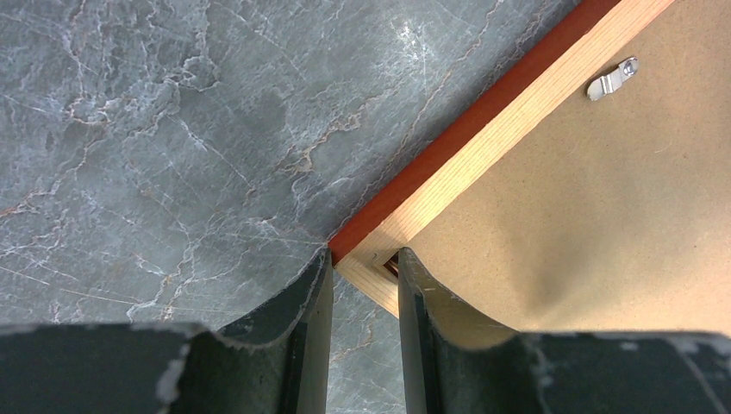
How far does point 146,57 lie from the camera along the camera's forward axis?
0.112 metres

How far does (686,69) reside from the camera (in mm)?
153

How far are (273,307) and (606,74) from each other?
149mm

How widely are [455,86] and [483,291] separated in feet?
0.312

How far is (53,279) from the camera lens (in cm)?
13.5

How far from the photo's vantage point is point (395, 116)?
0.453 feet

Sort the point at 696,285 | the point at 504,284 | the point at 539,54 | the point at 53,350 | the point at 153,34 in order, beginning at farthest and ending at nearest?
the point at 696,285, the point at 504,284, the point at 539,54, the point at 153,34, the point at 53,350

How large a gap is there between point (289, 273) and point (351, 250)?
0.036 meters

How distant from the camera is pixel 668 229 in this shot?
7.49 inches

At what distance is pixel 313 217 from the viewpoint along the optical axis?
0.149m

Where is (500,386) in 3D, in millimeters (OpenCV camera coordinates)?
(16, 22, 46)

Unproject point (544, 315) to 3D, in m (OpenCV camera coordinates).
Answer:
(0.090, 0.056, 0.194)

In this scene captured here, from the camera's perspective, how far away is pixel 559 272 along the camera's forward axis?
0.603 ft

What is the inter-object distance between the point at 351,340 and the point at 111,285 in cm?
10.5

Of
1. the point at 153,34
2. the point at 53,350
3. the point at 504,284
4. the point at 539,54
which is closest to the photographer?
the point at 53,350

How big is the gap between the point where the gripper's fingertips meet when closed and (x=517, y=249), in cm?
7.2

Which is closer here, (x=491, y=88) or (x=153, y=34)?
(x=153, y=34)

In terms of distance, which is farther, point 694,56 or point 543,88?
point 694,56

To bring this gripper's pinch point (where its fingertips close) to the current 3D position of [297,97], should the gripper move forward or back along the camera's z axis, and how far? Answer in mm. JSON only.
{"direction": "back", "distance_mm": 22}

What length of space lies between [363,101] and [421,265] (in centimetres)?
6.1

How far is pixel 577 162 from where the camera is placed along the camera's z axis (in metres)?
0.159

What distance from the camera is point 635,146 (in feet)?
0.534

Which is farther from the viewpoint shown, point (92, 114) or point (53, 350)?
point (92, 114)

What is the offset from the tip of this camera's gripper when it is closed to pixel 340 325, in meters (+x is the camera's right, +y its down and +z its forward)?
(-0.013, 0.037, 0.028)

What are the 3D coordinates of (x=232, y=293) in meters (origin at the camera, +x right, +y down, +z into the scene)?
(-0.058, 0.035, 0.155)

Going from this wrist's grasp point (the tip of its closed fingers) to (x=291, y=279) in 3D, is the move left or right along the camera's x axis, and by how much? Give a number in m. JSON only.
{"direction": "left", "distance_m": 0.032}

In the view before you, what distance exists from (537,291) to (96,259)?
0.191 meters
